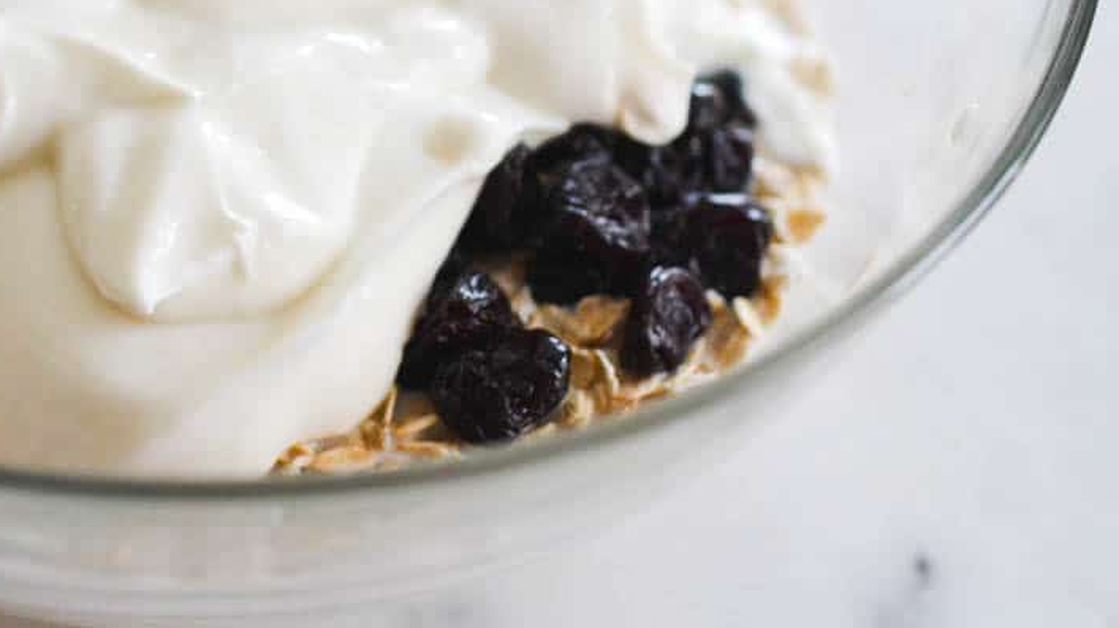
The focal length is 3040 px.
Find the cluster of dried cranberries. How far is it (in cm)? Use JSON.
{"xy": [594, 249], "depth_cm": 34.0}
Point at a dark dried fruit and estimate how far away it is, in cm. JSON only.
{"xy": [502, 386], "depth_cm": 32.8}
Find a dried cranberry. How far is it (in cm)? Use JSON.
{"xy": [591, 236], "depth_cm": 34.0}
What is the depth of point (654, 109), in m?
0.351
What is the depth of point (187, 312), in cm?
32.0
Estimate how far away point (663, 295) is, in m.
0.341
